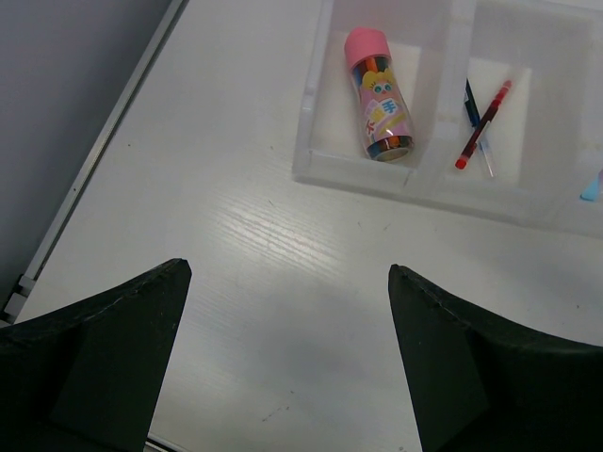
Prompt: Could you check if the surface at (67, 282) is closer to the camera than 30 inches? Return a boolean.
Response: true

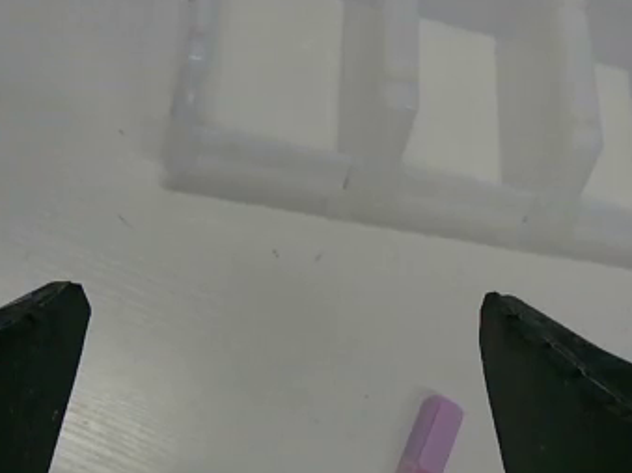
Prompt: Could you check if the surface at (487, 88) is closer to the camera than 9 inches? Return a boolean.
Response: false

